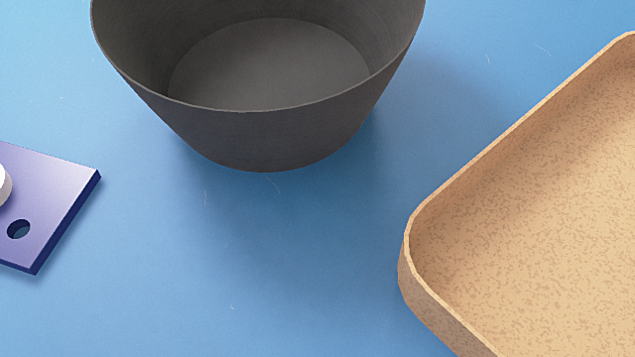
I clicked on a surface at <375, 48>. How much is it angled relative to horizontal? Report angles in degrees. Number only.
72
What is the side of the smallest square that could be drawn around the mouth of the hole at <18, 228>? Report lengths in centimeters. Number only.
1.7
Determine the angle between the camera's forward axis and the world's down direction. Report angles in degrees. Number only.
35
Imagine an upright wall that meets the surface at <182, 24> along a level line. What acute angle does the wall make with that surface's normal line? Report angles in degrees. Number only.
72
